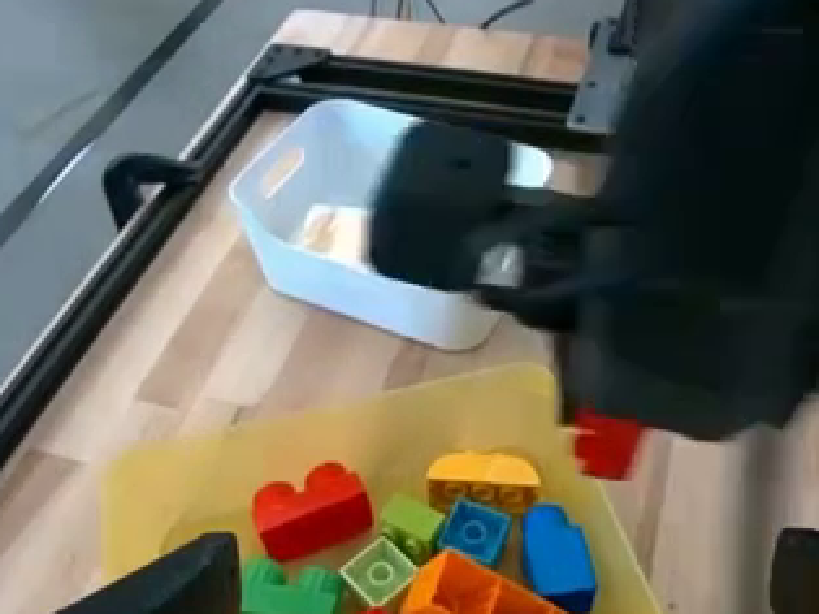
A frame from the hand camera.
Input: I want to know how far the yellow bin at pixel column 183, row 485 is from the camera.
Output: From the viewpoint of this photo, the yellow bin at pixel column 183, row 485 is 48.4 cm away.
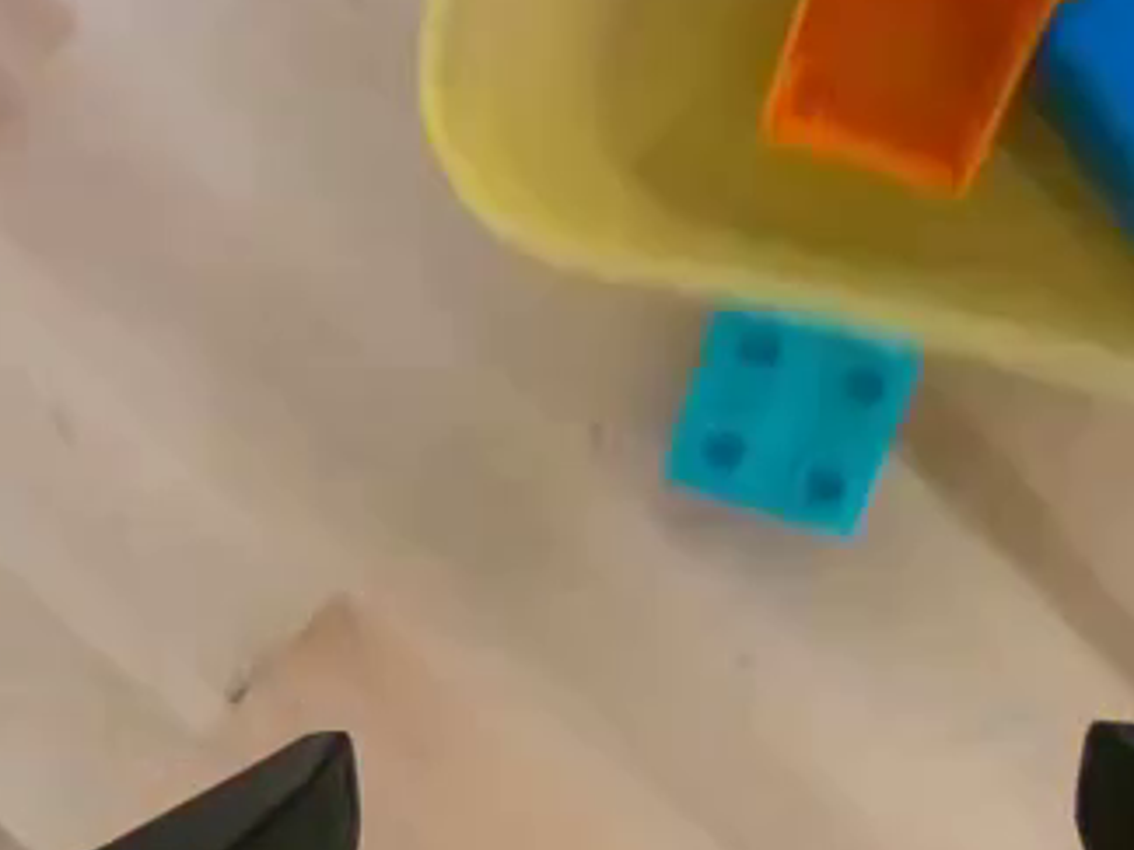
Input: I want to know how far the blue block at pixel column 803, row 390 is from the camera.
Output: From the viewpoint of this photo, the blue block at pixel column 803, row 390 is 17.1 cm away.
